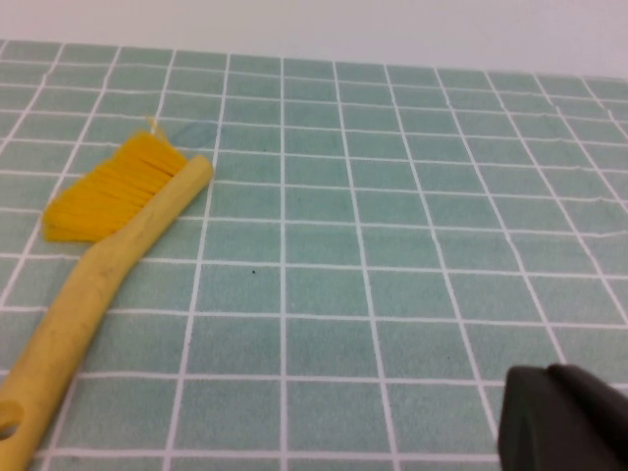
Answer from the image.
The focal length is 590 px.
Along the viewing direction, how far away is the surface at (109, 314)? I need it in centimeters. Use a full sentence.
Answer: In camera coordinates, the surface at (109, 314) has a depth of 30.2 cm.
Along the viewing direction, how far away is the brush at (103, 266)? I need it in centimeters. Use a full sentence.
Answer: In camera coordinates, the brush at (103, 266) has a depth of 30.1 cm.
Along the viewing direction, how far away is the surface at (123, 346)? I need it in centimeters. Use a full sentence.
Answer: In camera coordinates, the surface at (123, 346) has a depth of 28.7 cm.
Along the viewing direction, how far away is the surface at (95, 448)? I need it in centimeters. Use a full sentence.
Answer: In camera coordinates, the surface at (95, 448) has a depth of 24.8 cm.
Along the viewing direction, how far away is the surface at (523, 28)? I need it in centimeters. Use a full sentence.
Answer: In camera coordinates, the surface at (523, 28) has a depth of 53.3 cm.
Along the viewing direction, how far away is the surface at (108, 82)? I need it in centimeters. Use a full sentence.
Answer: In camera coordinates, the surface at (108, 82) has a depth of 47.6 cm.
